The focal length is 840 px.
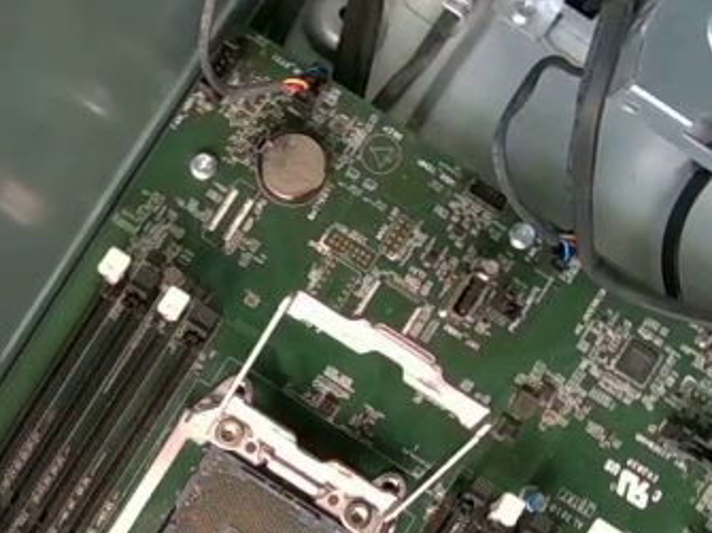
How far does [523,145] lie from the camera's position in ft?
0.936

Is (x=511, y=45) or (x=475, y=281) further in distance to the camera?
(x=511, y=45)

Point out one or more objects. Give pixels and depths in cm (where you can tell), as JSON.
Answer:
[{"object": "round silver coin battery", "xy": [292, 166], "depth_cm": 26.0}, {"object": "green circuit board", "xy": [608, 470], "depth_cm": 26.4}, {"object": "open window", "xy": [383, 351]}]

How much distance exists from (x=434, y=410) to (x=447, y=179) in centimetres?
7.2

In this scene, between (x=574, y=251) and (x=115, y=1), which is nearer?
(x=115, y=1)

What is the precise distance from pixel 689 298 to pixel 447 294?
83 millimetres

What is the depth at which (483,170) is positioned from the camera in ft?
0.931

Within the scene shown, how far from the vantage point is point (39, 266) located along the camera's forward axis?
0.232m

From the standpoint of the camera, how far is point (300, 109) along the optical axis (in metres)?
0.265

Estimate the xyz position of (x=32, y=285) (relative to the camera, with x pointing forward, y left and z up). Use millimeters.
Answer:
(235, 93, -5)

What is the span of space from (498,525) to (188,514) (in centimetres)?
9.3

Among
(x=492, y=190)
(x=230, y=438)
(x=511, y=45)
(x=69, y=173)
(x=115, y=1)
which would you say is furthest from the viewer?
(x=511, y=45)

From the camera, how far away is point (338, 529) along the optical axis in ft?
0.819

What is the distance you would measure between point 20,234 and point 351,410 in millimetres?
111

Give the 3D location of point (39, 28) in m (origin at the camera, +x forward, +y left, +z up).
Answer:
(0.152, 0.057, 0.043)

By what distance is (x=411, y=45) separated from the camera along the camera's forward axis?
288mm

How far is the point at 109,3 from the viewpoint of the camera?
176 mm

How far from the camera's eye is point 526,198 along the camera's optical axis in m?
0.283
